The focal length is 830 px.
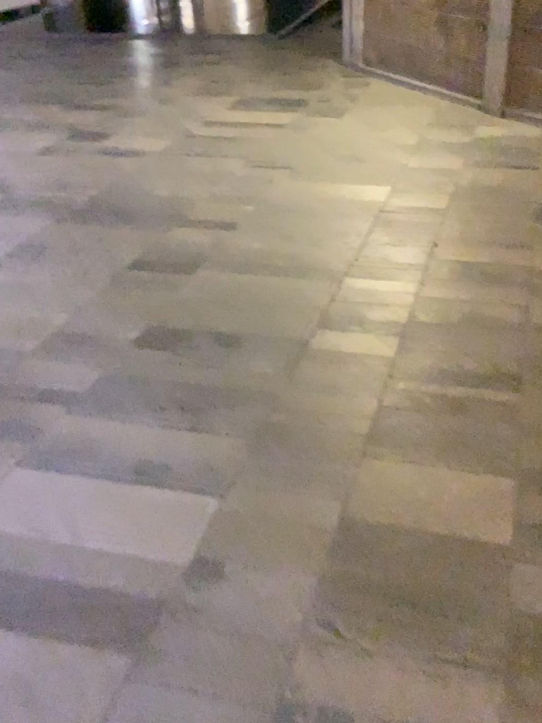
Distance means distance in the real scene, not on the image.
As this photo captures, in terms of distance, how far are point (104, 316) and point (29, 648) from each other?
1522mm

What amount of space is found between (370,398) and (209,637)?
3.22 feet

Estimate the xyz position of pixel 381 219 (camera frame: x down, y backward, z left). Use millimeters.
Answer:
(-654, -3791, -508)

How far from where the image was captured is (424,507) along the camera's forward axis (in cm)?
203

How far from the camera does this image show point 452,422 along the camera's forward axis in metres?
2.35

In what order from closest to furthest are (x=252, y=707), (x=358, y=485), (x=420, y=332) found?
(x=252, y=707), (x=358, y=485), (x=420, y=332)

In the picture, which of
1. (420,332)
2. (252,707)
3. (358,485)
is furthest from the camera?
(420,332)

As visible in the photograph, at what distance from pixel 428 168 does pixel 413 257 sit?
1.26 metres

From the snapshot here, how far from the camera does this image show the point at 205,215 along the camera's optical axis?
393 cm

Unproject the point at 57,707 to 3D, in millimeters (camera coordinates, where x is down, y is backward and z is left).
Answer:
(650, -1583, 401)

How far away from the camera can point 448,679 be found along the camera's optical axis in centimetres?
159

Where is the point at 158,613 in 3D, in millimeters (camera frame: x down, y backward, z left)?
(535, -1778, 237)

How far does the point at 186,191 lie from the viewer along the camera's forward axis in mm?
4246

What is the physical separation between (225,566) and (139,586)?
19 cm

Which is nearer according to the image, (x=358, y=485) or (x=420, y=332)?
(x=358, y=485)

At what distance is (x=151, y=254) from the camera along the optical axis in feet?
11.6

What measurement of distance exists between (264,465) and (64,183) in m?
2.78

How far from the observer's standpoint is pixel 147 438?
2.36 m

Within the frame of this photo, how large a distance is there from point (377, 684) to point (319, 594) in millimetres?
256

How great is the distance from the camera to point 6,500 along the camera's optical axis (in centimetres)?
214

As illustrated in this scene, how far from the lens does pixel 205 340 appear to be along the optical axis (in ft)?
9.32
